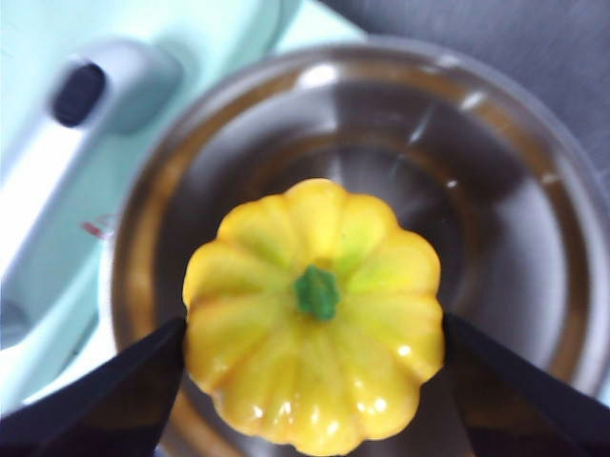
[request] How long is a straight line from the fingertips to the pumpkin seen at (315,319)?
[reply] 22mm
